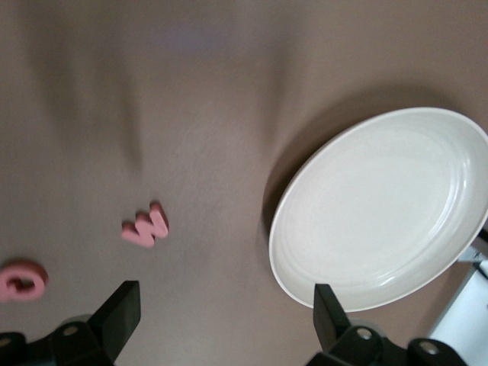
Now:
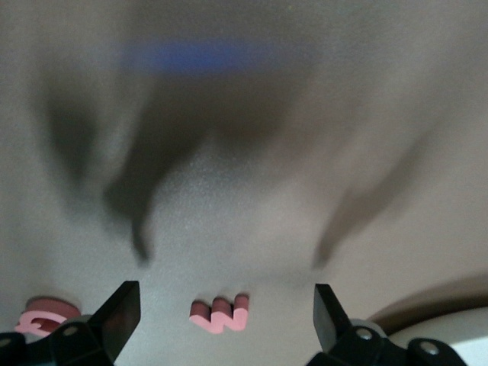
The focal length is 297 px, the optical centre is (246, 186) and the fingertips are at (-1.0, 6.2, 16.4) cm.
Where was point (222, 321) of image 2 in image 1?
[147, 229]
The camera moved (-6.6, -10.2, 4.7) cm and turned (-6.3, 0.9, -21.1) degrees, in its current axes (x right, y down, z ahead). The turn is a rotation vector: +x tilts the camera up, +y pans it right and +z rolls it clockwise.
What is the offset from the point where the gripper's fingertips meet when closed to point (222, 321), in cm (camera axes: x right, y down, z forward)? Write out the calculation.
Same point in image 1: (147, 229)
Lens distortion: small
With the camera's turn undone = (147, 229) rotated by (6.3, -0.9, 21.1) degrees = (139, 158)
Shift in y = 158 - 321 = -163 px
Pixels from centre = 158 - 186 = -28 px
Depth = (focal length * move down - pixels from centre * move ahead) / shift = (297 * (-10.2) - (-28) * 4.7) / (-163) = (-3029.4 - (-131.6)) / (-163) = -2897.8 / (-163) = 17.8 cm
Right of the camera = (x - centre x) * depth / focal length = (222 - 246) * 17.8 / 297 = -1.4 cm
Down from the camera = (y - centre y) * depth / focal length = (321 - 186) * 17.8 / 297 = 8.1 cm
Offset = (right, down, depth) - fingertips = (-1.4, 8.1, 17.8) - (-1.0, 6.2, 16.4) = (-0.4, 1.9, 1.4) cm
If I closed now, would that point be between the fingertips? no
